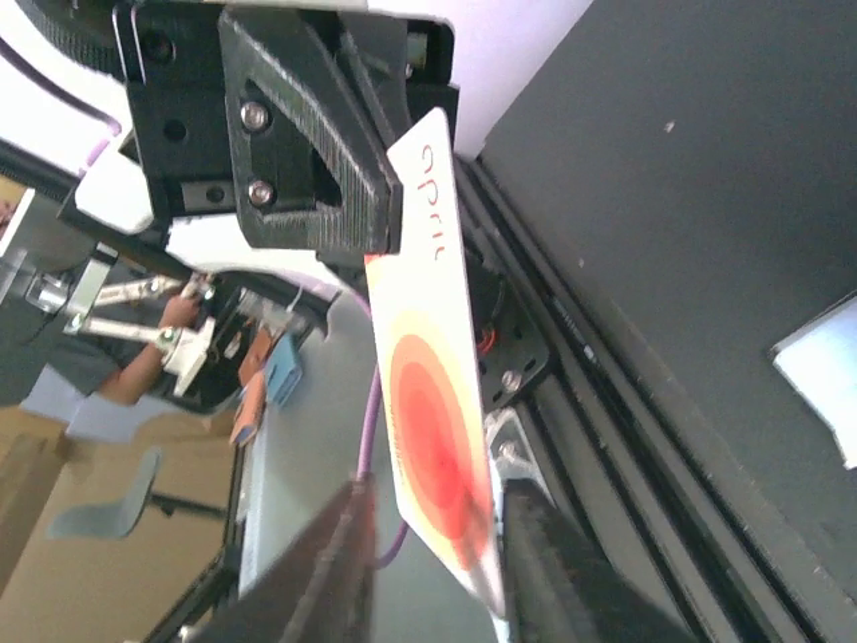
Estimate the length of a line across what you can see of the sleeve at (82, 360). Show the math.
Real span ≈ 11.1 cm
Endpoints: (66, 378), (98, 344)
Span in pixels = sqrt((98 - 66)^2 + (378 - 344)^2) = 47 px
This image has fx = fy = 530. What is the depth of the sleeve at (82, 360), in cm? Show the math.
Depth = focal length * real span / span in pixels = 530 * 11.1 / 47 = 125.2 cm
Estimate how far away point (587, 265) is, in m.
0.383
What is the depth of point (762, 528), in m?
0.225
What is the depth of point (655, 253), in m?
0.335
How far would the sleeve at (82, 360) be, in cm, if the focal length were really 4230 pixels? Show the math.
Depth = focal length * real span / span in pixels = 4230 * 11.1 / 47 = 999.0 cm
